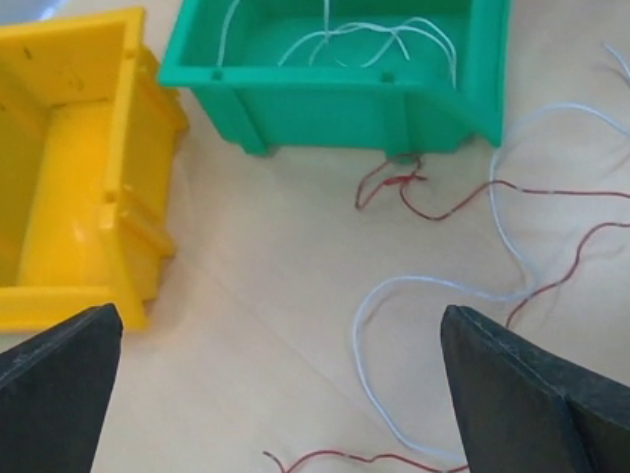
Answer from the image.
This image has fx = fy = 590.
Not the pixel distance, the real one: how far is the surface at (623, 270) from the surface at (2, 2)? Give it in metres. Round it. ~0.47 metres
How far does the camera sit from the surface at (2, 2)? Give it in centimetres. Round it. The camera is 45 centimetres from the surface at (2, 2).
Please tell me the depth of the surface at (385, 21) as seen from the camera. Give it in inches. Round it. The surface at (385, 21) sits about 15 inches away.
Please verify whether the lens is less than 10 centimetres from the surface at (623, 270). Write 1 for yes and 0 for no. 0
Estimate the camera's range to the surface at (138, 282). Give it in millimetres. The surface at (138, 282) sits about 318 millimetres away.
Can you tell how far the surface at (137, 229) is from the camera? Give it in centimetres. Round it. It's about 31 centimetres away.
